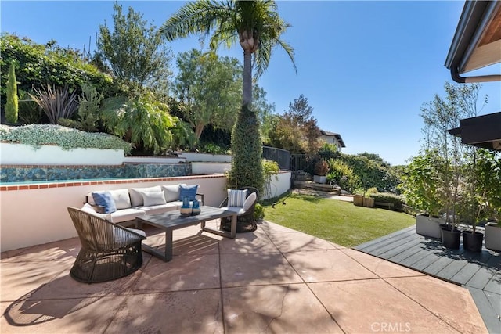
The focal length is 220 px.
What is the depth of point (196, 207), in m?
4.914
